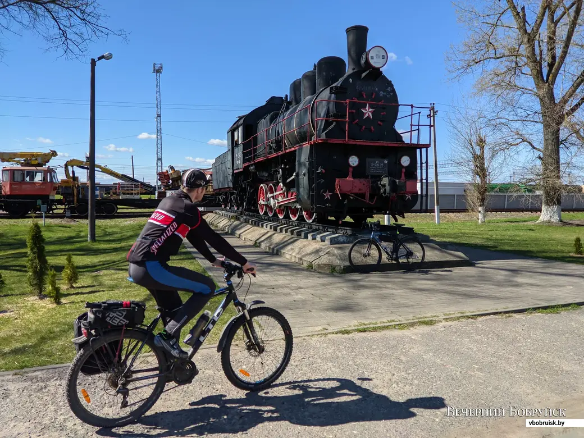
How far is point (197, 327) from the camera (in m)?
3.50
